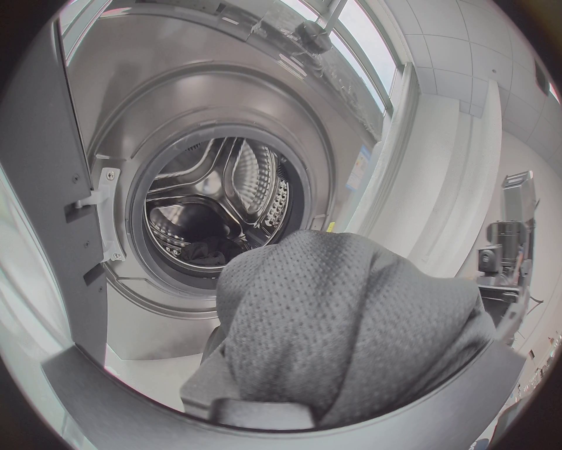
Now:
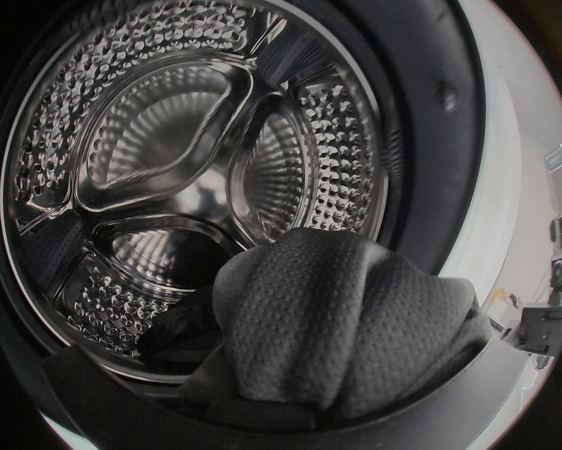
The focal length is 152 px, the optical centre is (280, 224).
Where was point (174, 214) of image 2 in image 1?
[190, 194]
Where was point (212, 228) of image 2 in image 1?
[212, 202]
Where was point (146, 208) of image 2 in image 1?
[173, 192]
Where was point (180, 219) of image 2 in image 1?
[194, 198]
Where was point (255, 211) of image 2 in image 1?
[238, 194]
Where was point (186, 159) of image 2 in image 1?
[199, 167]
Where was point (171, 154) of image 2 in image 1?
[191, 163]
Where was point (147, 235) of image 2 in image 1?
[170, 207]
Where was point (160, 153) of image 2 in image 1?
[184, 163]
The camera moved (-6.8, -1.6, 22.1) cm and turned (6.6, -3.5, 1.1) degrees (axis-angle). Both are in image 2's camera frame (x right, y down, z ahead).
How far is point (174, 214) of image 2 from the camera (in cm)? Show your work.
Same point in image 1: (190, 194)
Lens distortion: too large to triangulate
Depth: about 22.7 cm
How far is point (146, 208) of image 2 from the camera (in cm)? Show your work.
Same point in image 1: (173, 192)
Lens distortion: too large to triangulate
Depth: about 20.1 cm
